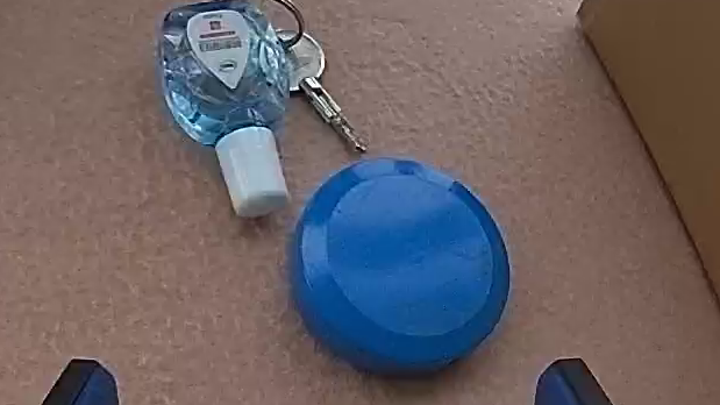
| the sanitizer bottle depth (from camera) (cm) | 16.3 |
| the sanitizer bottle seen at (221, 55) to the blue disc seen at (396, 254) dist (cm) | 6.0 |
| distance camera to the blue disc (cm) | 15.0 |
